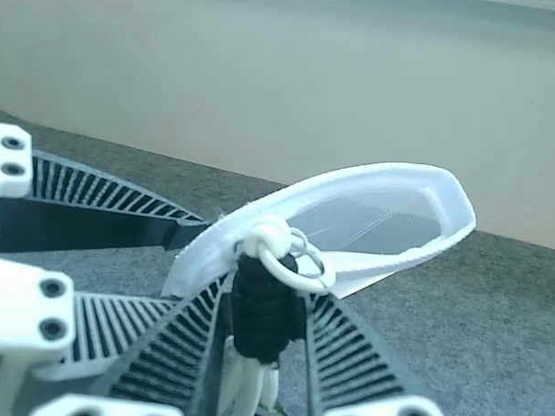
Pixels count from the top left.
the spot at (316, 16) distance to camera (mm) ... 420
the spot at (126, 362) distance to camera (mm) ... 86
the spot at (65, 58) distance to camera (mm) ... 527
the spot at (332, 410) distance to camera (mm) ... 79
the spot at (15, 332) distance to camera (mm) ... 82
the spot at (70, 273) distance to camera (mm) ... 366
